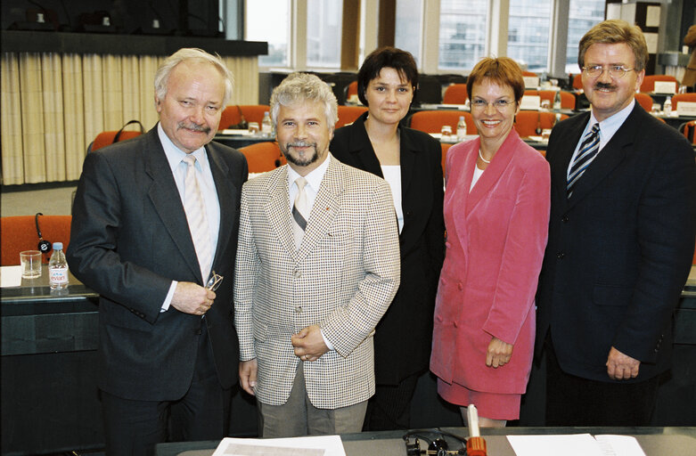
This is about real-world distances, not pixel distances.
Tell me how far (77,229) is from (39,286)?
85cm

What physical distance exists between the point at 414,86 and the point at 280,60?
11515 millimetres

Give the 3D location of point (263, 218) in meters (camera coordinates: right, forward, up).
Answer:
(-0.27, 2.19, 0.03)

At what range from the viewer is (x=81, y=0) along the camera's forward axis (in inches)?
371

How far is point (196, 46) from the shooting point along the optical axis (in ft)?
29.5

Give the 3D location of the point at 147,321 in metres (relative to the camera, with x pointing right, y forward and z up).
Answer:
(-0.60, 2.08, -0.28)

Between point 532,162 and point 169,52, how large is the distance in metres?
7.47

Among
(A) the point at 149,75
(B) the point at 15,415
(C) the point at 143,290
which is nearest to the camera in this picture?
(C) the point at 143,290

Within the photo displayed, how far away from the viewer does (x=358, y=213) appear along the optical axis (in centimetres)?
214

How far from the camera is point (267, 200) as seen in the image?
2195mm

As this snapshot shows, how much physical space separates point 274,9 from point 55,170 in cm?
661

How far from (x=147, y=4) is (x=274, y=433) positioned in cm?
905

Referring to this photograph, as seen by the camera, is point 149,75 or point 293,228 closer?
point 293,228

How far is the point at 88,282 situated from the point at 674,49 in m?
16.5

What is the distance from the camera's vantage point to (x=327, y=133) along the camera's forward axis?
217 centimetres

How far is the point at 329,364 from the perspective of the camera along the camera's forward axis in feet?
7.07

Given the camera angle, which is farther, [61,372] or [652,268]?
[61,372]

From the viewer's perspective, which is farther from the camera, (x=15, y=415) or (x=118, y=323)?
(x=15, y=415)

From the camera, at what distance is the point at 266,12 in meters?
13.3

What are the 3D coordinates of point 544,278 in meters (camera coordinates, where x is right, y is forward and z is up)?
(0.69, 2.46, -0.18)

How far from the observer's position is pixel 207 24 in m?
10.5

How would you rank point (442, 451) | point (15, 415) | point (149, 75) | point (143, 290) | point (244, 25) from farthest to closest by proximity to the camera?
point (244, 25) > point (149, 75) > point (15, 415) > point (143, 290) > point (442, 451)

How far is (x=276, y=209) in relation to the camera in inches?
85.6
